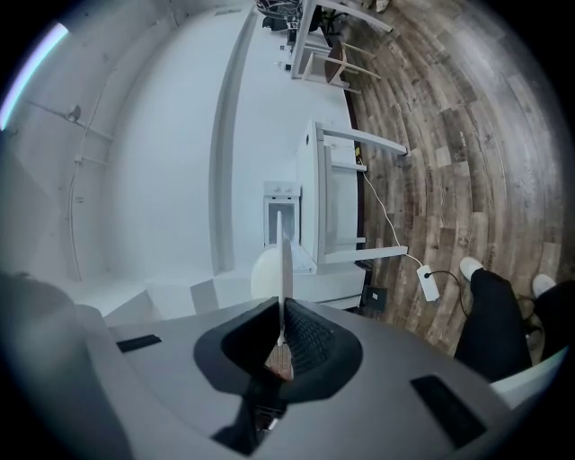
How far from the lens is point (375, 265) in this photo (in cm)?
116.8

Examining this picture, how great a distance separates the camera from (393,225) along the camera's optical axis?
38.45 inches

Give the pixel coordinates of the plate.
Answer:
[285,261]

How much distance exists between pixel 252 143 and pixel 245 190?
46.8 cm

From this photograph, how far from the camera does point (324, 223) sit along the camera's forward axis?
684 mm

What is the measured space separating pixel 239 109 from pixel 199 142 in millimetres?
584

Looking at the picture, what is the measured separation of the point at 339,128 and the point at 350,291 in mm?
1319

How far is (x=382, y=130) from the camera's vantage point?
94.6cm

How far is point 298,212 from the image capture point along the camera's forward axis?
942 millimetres

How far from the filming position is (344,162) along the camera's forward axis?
1.292 metres

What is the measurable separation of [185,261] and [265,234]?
796mm

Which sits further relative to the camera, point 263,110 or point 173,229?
point 263,110

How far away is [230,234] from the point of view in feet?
3.978

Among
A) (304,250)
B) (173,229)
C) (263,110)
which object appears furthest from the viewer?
(263,110)

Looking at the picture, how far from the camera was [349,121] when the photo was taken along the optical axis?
1250 mm

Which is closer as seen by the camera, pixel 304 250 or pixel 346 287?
pixel 304 250

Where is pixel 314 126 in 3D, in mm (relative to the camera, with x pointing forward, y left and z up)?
(636, -150, 572)

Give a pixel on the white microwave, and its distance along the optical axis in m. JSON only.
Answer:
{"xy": [283, 190], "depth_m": 0.874}

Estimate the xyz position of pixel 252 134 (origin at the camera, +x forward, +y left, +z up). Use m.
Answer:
(1.145, 0.339, 0.933)
